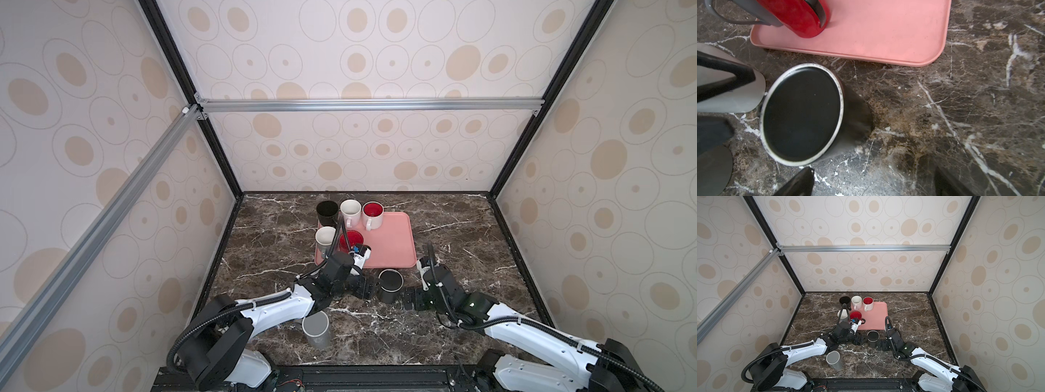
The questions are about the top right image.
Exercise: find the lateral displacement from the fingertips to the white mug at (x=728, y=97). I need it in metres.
Left by 0.221m
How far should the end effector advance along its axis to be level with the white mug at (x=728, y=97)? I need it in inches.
4.4in
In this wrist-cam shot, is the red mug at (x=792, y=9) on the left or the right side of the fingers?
Left
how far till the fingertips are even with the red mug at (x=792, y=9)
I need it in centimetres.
16.0cm
